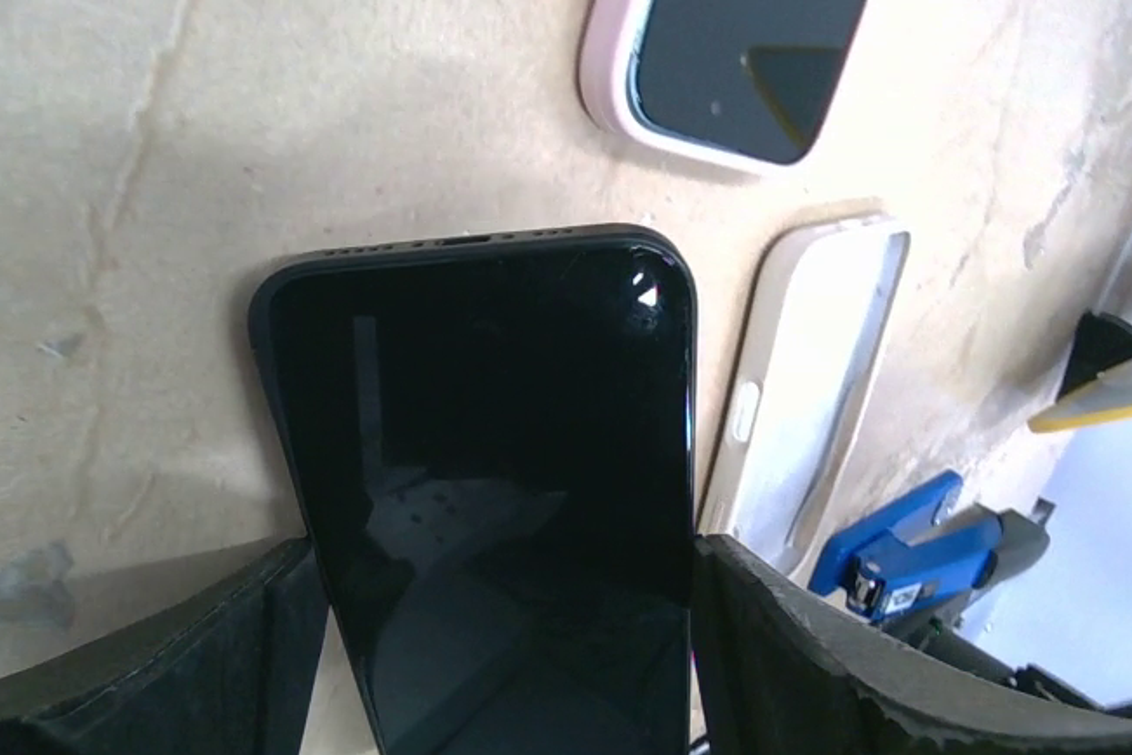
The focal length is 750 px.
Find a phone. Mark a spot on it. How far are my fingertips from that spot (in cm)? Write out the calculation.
Where the fingertips would meet: pixel (510, 551), depth ~ 14.8 cm
Phone: pixel (475, 360), depth ~ 12.4 cm
Ahead = object depth - fingertip depth = 12.4 - 14.8 = -2.4 cm
Right of the fingertips ~ -0.5 cm
Down from the fingertips ~ -3.5 cm
Total distance = sqrt(ahead**2 + right**2 + down**2) = sqrt((-2.4)**2 + (-0.5)**2 + (-3.5)**2) = 4.3 cm
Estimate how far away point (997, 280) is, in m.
0.350
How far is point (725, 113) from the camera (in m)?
0.155
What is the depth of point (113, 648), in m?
0.088
